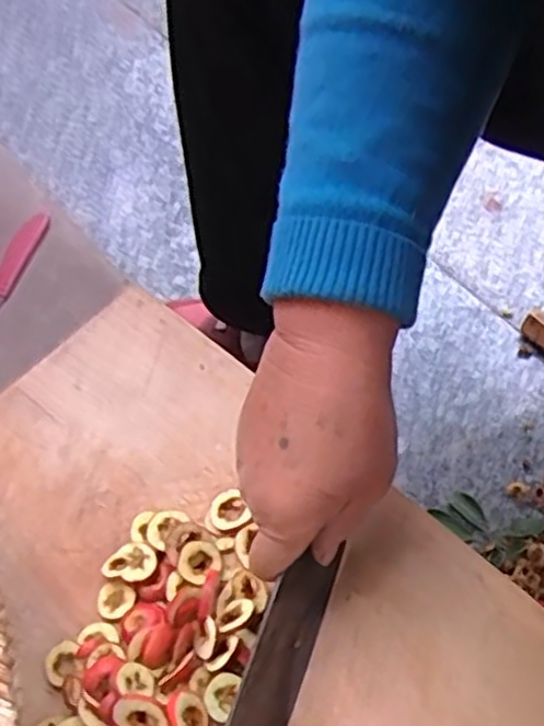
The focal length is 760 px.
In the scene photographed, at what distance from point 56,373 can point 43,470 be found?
7.6 centimetres

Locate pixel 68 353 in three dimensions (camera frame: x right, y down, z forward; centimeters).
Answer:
(-13.6, 0.1, 56.4)

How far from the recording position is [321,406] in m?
0.350

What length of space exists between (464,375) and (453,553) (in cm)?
35.9

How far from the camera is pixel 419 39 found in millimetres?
356

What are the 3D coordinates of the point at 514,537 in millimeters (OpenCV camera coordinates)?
(220, 158, 646)

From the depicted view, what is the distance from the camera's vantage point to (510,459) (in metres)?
0.698

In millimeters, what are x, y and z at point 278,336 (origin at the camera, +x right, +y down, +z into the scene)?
(6, -8, 377)

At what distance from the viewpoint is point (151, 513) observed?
0.469m

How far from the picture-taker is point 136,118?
42.59 inches

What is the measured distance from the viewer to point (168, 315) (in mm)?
563

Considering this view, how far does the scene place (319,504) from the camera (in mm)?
351

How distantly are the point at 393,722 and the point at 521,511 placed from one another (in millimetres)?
337

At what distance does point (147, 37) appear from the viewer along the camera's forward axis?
3.855 ft

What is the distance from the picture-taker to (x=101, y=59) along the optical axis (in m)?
1.171
